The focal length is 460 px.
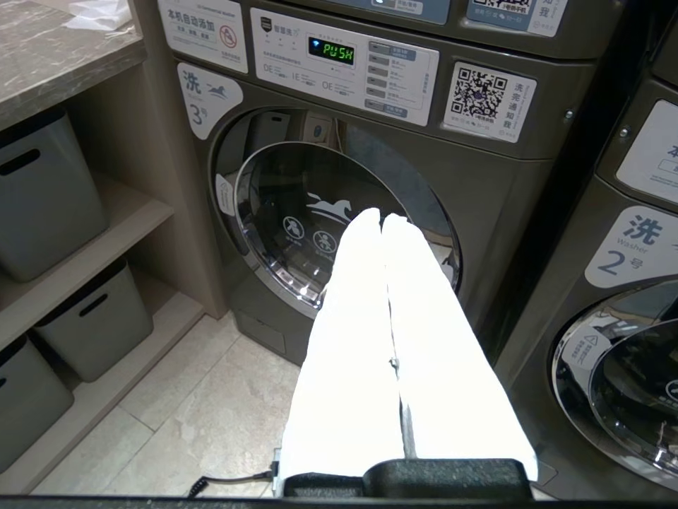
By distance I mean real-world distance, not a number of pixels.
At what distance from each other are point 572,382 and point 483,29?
2.005ft

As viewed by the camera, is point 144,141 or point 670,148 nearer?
point 670,148

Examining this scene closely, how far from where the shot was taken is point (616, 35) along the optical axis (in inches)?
19.71

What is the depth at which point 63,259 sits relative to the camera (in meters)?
0.983

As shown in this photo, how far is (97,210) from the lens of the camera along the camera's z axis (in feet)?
3.254

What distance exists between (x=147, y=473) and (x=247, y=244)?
63.4 centimetres

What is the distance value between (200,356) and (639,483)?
3.666 feet

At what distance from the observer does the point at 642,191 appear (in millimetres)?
550

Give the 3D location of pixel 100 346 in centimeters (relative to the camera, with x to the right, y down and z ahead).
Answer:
(-61.0, 23.6, 117.3)

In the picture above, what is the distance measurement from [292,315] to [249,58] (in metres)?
0.634

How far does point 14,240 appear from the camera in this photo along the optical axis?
2.798 feet

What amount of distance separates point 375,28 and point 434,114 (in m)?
0.131

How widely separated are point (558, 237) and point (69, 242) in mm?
936

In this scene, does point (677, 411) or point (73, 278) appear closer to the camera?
point (677, 411)

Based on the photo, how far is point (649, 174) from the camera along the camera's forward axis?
53.5 centimetres

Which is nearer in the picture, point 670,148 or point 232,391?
point 670,148

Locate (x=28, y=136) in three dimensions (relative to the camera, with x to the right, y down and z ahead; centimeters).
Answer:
(-53.0, -20.0, 78.5)

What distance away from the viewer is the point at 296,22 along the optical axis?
2.024 ft

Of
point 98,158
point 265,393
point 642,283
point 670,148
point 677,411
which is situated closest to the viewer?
point 670,148

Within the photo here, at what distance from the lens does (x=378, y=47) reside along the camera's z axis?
586 mm

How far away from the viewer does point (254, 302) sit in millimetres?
1221

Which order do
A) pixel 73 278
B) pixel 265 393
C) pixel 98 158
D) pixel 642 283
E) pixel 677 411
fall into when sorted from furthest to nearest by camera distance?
pixel 265 393 → pixel 98 158 → pixel 73 278 → pixel 677 411 → pixel 642 283

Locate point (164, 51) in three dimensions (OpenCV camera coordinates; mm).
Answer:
(-303, -352, 805)
